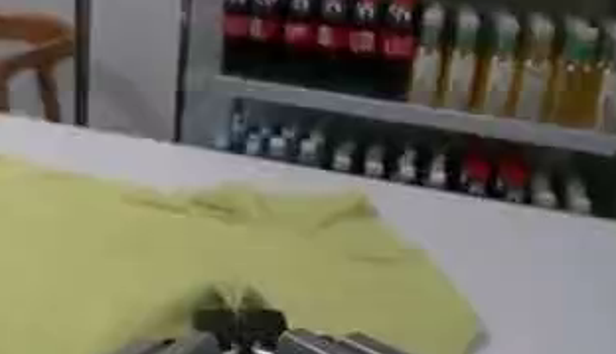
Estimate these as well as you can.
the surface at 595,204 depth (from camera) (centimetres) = 154.1
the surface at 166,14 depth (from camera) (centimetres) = 209.9
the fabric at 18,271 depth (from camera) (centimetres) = 45.7
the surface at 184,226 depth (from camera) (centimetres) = 57.7
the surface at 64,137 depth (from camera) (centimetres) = 76.9
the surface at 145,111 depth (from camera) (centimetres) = 222.2
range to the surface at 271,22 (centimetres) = 147.0
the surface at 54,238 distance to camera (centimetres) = 51.8
